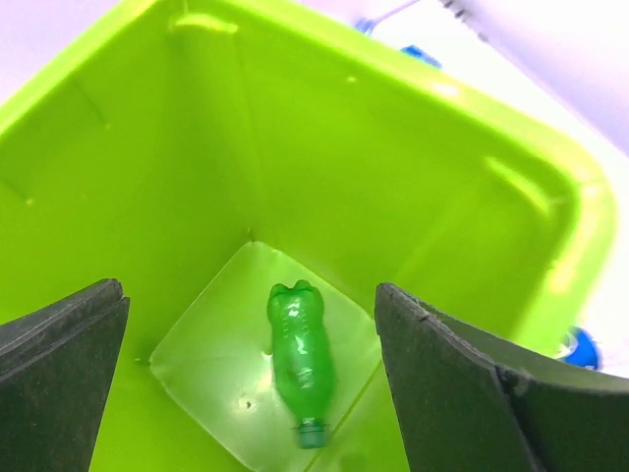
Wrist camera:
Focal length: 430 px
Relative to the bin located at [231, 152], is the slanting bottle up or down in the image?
down
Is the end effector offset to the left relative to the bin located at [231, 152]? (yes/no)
No.
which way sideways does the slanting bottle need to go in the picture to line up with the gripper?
left
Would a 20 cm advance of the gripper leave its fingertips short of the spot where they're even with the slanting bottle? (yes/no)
No.
